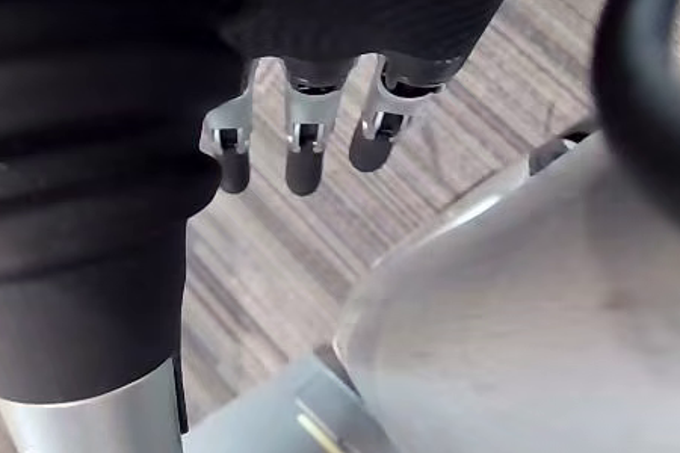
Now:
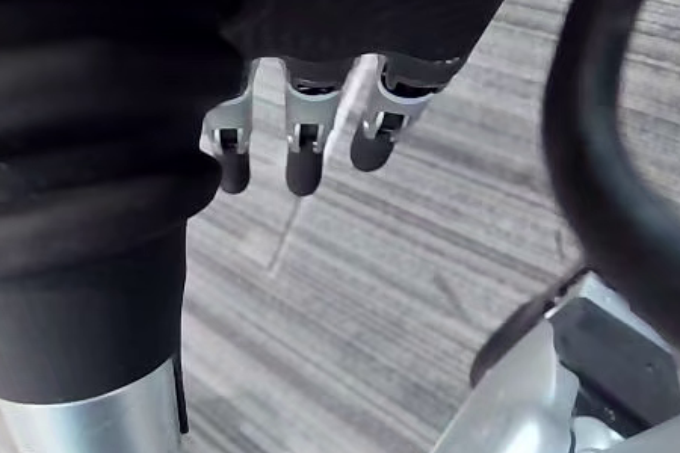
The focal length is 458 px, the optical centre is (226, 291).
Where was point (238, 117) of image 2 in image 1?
on the gripper
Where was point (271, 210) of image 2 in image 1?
hidden
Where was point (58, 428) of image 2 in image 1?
on the gripper
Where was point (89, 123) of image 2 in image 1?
on the gripper
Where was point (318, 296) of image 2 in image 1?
hidden
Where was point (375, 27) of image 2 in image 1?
on the gripper
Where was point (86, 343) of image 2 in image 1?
on the gripper
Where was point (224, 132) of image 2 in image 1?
on the gripper
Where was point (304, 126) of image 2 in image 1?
on the gripper
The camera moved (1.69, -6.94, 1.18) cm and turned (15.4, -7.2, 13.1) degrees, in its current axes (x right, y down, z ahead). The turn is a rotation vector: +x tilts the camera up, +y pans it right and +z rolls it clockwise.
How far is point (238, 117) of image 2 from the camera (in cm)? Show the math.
Match in image 1: it moves with the camera, so can't triangulate
Depth by eye: about 15.1 cm
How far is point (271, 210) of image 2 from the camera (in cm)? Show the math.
Match in image 1: hidden, so can't triangulate
Depth by eye: about 56.0 cm
